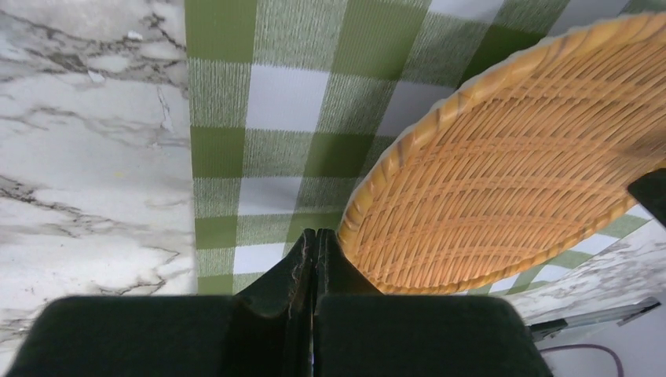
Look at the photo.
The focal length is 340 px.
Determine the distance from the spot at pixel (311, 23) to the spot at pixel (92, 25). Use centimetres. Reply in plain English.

Around 5.6 cm, point to point.

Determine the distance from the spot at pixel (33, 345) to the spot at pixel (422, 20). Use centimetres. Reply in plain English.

Around 11.3 cm, point to point.

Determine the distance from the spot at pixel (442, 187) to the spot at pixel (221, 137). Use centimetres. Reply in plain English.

Around 9.6 cm, point to point.

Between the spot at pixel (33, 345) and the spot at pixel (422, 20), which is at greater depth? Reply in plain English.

The spot at pixel (422, 20) is the farther one.

